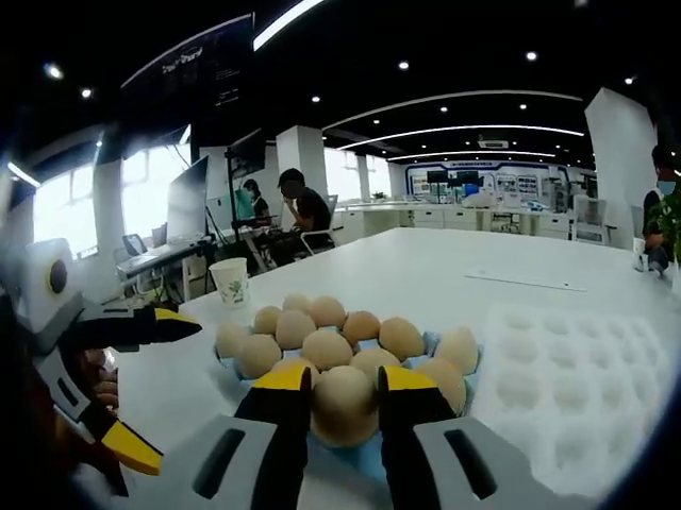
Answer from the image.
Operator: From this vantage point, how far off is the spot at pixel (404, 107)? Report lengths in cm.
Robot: 362.1 cm
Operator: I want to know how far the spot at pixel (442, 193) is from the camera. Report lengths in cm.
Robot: 516.6 cm
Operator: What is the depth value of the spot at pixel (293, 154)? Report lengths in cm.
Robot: 396.8 cm
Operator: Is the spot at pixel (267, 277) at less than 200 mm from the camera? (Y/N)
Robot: N
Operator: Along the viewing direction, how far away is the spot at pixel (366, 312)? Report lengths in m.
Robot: 0.206 m
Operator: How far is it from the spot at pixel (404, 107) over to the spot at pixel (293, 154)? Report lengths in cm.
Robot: 246.7 cm
